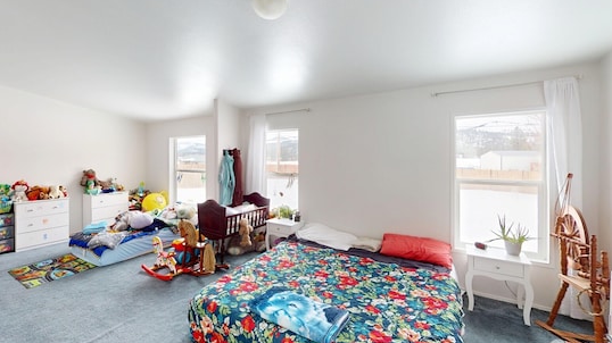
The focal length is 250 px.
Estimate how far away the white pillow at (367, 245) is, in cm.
308.6
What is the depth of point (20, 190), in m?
4.029
